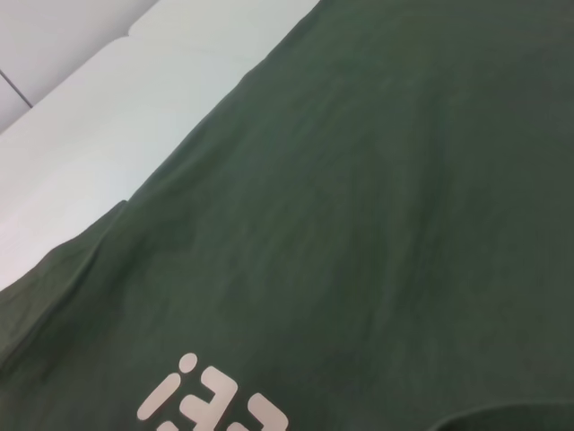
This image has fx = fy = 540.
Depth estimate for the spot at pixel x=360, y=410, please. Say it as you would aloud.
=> Three hundred one millimetres
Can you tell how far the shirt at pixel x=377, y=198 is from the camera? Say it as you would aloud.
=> Three hundred ninety-six millimetres
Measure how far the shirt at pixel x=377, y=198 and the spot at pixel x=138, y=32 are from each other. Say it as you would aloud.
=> Five hundred six millimetres
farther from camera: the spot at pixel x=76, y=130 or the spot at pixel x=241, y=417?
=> The spot at pixel x=76, y=130
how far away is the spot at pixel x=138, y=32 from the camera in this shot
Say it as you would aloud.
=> Seven hundred fifty millimetres
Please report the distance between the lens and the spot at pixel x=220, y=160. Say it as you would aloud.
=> Four hundred ninety-six millimetres
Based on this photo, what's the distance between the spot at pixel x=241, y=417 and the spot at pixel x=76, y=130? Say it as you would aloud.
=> Four hundred forty-two millimetres
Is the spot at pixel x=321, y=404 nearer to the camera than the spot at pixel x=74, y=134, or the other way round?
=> The spot at pixel x=321, y=404
